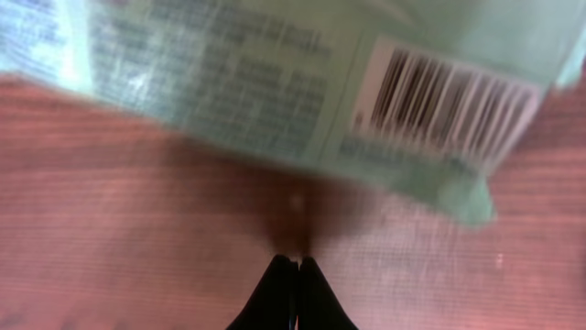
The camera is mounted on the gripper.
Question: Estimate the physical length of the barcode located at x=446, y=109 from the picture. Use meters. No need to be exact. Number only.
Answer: 0.04

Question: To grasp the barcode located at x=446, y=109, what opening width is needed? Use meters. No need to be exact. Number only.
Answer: 0.02

